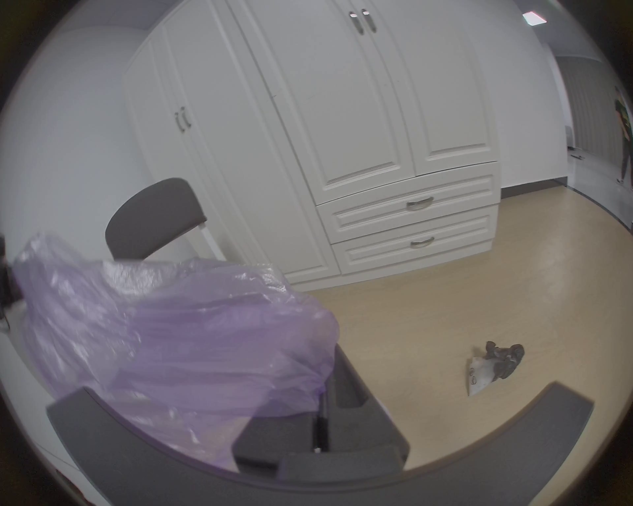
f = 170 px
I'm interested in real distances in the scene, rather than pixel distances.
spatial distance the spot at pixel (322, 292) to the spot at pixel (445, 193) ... 29.2 in.
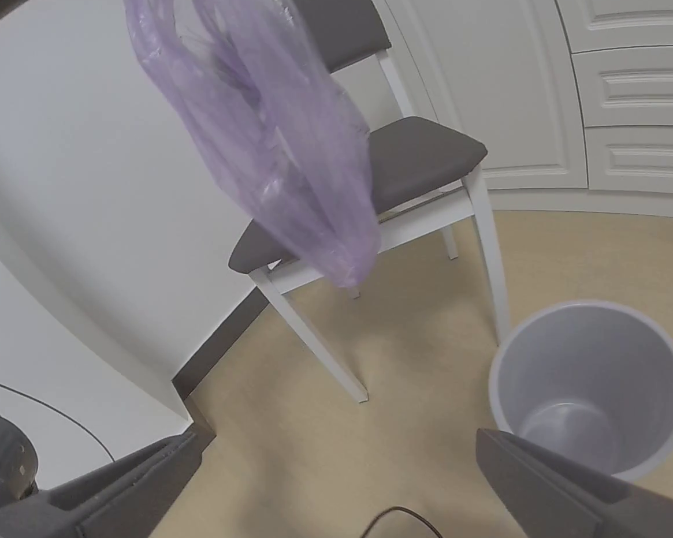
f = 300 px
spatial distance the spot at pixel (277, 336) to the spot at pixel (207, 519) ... 23.4 in.
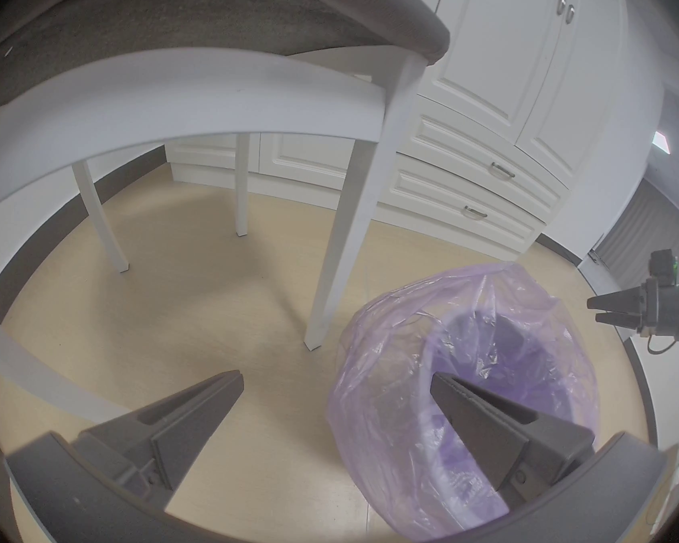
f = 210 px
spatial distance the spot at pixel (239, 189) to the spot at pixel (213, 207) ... 9.7 in.
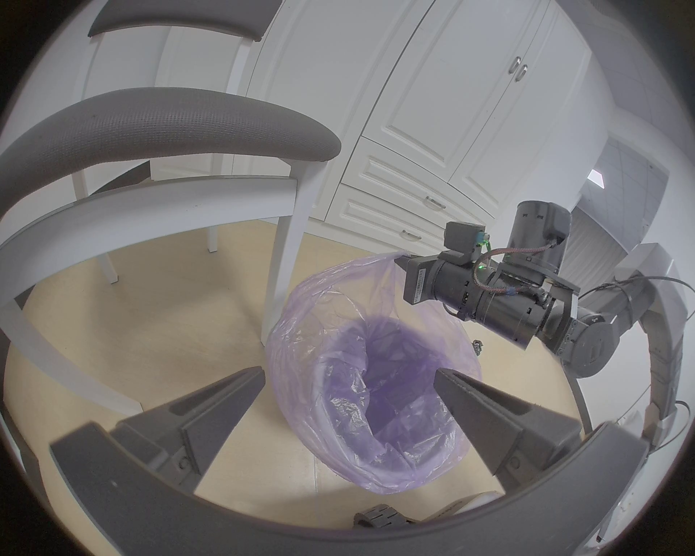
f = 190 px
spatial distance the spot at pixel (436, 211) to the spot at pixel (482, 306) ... 28.6 in.
